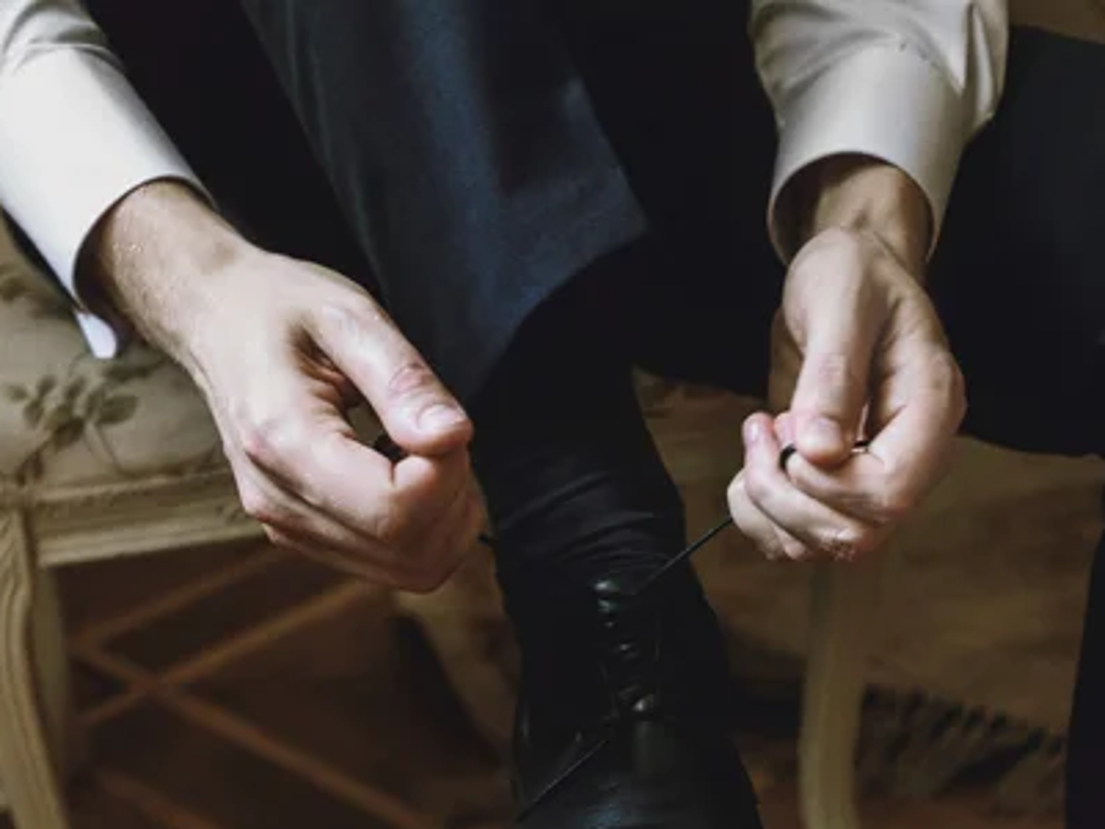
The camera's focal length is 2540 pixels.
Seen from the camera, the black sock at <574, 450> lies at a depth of 0.938 metres.
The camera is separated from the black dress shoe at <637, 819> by 0.918 metres.
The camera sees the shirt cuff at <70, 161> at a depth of 0.970 metres.
